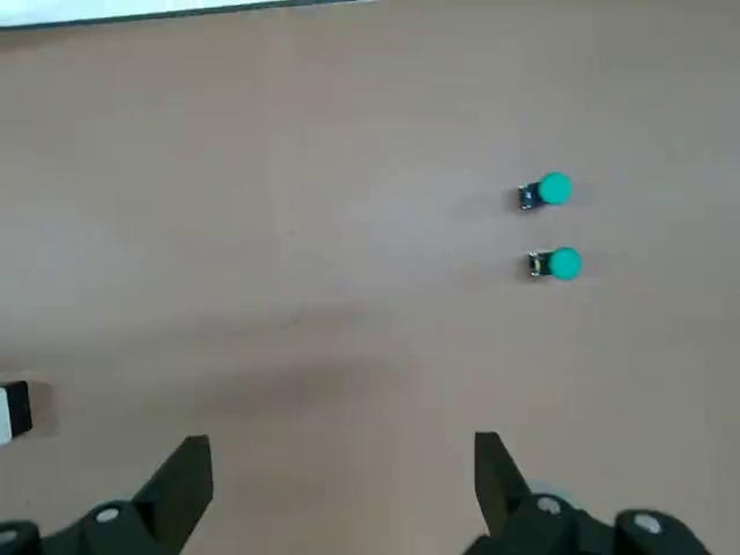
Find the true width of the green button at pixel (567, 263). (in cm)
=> 3.9 cm
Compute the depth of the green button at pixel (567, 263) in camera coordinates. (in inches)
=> 20.6 in
